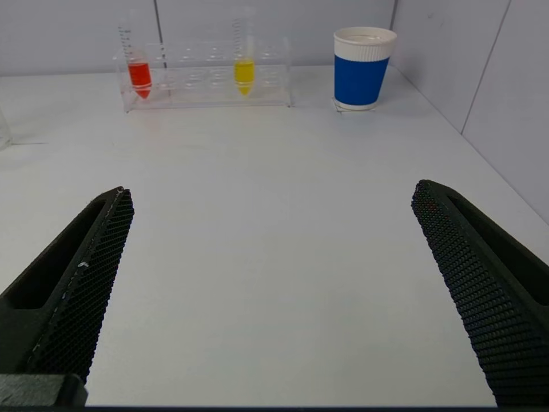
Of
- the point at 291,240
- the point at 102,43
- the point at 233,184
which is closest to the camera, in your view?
the point at 291,240

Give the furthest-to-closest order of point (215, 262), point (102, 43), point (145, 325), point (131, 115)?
point (102, 43) → point (131, 115) → point (215, 262) → point (145, 325)

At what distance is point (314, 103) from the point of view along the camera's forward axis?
1.769ft

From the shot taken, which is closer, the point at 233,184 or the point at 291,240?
the point at 291,240

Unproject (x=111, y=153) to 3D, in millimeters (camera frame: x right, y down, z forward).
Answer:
(-192, -62, 424)

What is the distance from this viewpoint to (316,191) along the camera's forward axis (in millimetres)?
370

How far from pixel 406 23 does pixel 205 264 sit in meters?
0.529

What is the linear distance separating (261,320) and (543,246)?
237 mm

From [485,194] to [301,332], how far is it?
0.241 m

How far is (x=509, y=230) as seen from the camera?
12.99 inches

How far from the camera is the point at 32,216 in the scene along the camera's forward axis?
0.333 m

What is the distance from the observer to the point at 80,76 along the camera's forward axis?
0.633m

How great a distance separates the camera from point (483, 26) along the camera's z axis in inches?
16.34

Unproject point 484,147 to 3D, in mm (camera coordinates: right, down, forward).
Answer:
(226, -64, 424)

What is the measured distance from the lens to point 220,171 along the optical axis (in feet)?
1.298

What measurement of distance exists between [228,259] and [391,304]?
12.5cm

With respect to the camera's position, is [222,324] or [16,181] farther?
[16,181]

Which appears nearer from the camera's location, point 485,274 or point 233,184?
point 485,274

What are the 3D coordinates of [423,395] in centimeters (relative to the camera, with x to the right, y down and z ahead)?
(8.4, 10.7, 21.6)

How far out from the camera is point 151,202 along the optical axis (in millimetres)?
352

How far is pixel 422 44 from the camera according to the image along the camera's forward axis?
1.830ft

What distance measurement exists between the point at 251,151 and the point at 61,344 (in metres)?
0.369

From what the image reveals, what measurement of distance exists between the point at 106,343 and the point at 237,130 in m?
0.308
